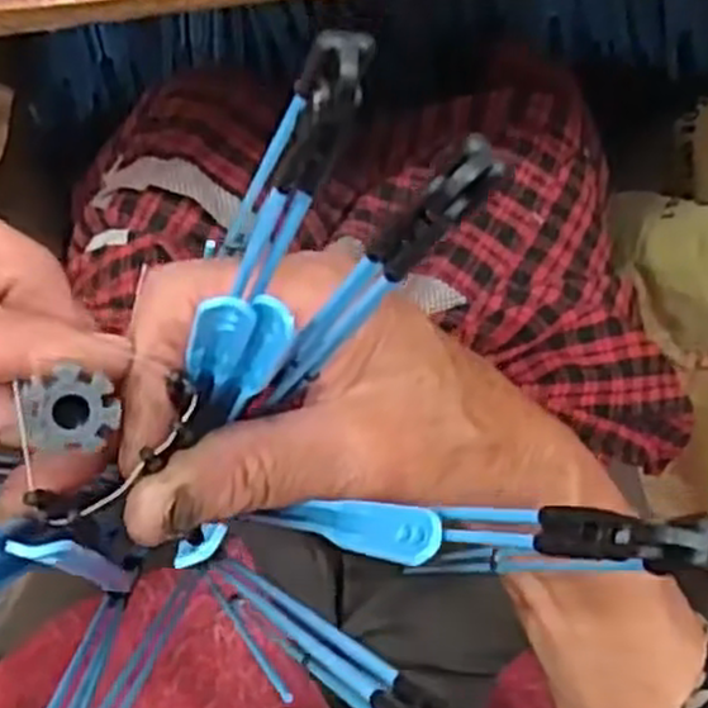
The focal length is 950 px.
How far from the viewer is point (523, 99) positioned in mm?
547

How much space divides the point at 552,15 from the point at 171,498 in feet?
2.531

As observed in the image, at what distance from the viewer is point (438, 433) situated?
0.250 meters

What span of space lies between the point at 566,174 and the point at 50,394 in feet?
1.212

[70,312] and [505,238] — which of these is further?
[505,238]

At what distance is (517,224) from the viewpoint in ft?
1.638

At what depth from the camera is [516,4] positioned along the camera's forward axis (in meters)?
0.889

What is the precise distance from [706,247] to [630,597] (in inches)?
18.06

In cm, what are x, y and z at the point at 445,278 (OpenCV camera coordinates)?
(4.7, -3.9, 49.5)

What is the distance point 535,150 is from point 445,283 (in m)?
0.089

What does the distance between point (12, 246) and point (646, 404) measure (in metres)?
0.350

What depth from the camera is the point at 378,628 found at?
19.01 inches

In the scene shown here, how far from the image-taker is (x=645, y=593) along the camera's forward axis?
285 millimetres

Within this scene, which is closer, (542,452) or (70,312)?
(70,312)

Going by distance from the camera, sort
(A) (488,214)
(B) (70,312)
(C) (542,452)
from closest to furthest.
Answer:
(B) (70,312) → (C) (542,452) → (A) (488,214)

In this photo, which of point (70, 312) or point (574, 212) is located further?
point (574, 212)

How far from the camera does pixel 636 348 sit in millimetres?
476

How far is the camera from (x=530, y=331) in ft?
1.518

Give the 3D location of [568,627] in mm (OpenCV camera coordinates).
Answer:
(67, 85, 294)

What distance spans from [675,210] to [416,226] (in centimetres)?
28.5

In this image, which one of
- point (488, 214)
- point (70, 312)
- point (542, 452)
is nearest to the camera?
point (70, 312)

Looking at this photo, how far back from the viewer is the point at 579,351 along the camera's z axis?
476 mm

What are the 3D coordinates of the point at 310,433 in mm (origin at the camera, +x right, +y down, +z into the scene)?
(-11, 20, 240)
